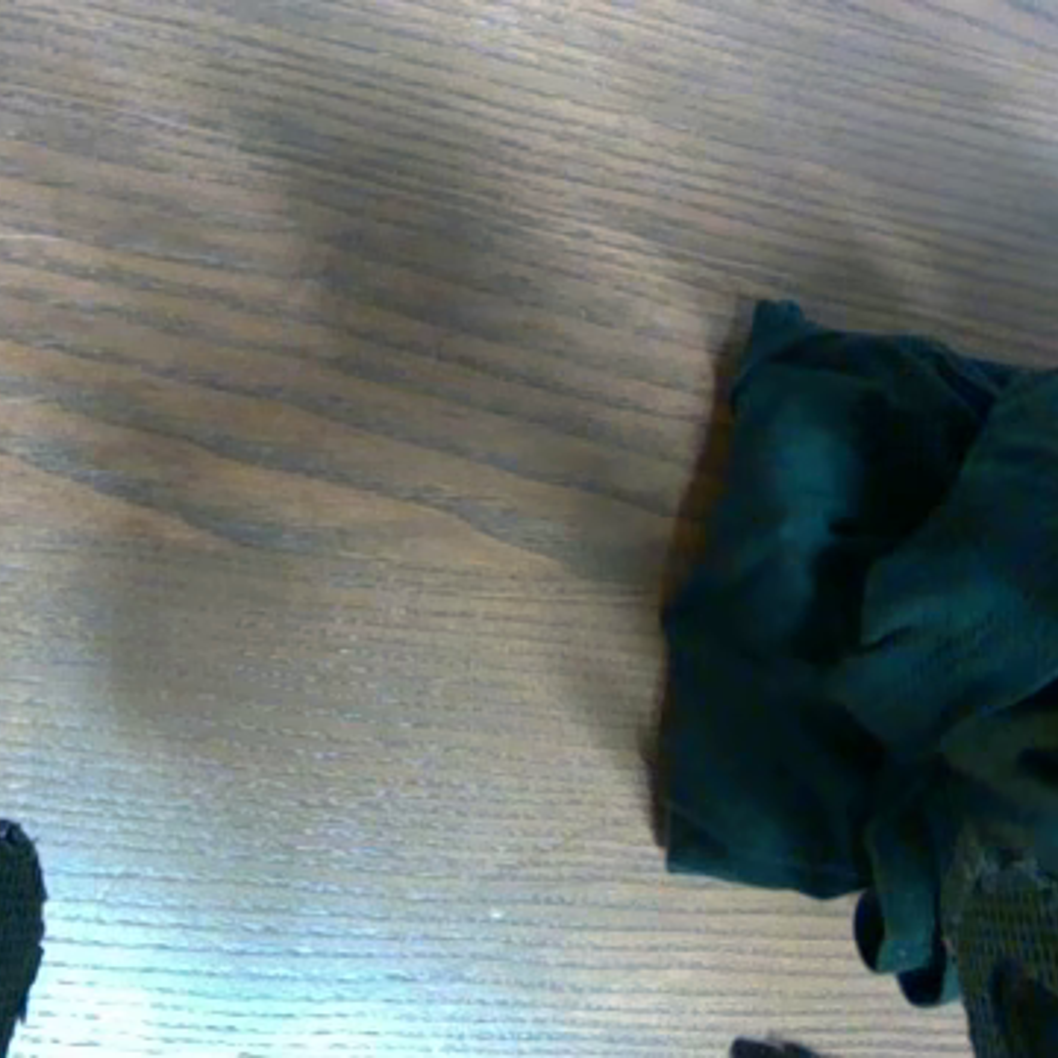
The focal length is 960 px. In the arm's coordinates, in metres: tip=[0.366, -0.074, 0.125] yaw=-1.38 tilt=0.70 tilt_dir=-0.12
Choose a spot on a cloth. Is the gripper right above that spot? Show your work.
Cloth: pixel (912, 603)
Going straight down, the gripper lands at: (324, 787)
Gap right in the picture ~ 0.119 m
Gap up in the picture ~ 0.042 m
Picture right, in the arm's axes = (cos(yaw), sin(yaw)) = (cos(-1.38), sin(-1.38)) = (0.190, -0.982)
Picture up, in the arm's axes = (-sin(yaw), cos(yaw)) = (0.982, 0.190)
Move = gap right * picture right + gap up * picture up = 0.119 * (0.190, -0.982) + 0.042 * (0.982, 0.190) = (0.064, -0.109) m
Goal = tip + move = (0.366, -0.074) + (0.064, -0.109) = (0.430, -0.183) m
Distance to move = sqrt(0.064**2 + (-0.109)**2) = 0.126 m
Lined up (within 0.02 m)? 0.126 >= 0.02, so no
